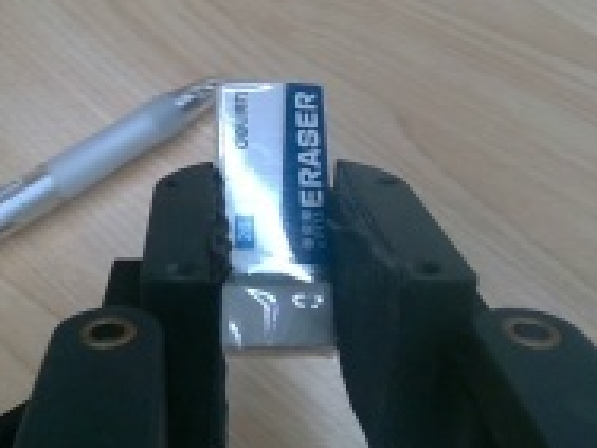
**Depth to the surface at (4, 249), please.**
About 173 millimetres.

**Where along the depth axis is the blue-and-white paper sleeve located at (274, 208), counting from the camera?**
About 93 millimetres.

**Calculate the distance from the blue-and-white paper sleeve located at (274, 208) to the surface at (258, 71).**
About 112 millimetres.

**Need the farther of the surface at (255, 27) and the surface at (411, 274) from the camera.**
The surface at (255, 27).

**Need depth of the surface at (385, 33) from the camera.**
About 203 millimetres.

